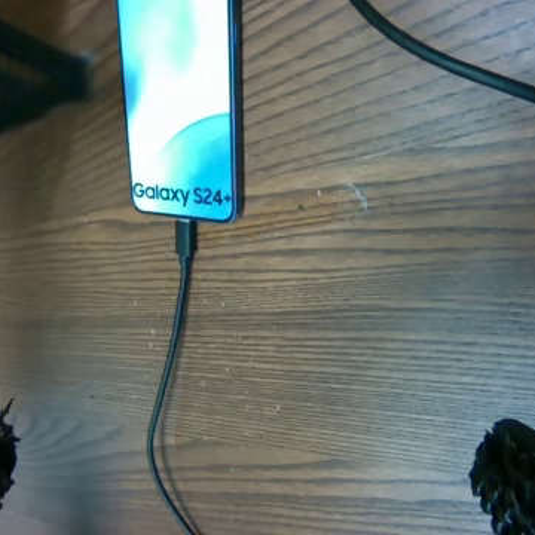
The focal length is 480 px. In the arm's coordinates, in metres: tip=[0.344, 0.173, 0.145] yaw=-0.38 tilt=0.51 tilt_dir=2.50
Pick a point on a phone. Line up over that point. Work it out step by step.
Phone: pixel (179, 34)
Going straight down, the gripper lands at: (415, 254)
Gap right in the image: about -0.126 m
Gap up in the image: about 0.100 m
Image right, in the arm's axes = (cos(yaw), sin(yaw)) = (cos(-0.38), sin(-0.38)) = (0.929, -0.371)
Image up, in the arm's axes = (-sin(yaw), cos(yaw)) = (0.371, 0.929)
Move = gap right * image right + gap up * image up = -0.126 * (0.929, -0.371) + 0.100 * (0.371, 0.929) = (-0.080, 0.140) m
New position = tip + move = (0.344, 0.173) + (-0.080, 0.140) = (0.264, 0.313) m
Length of the move = sqrt((-0.080)^2 + 0.140^2) = 0.161 m
Lined up before moving (within 0.02 m)? 0.161 >= 0.02, so no
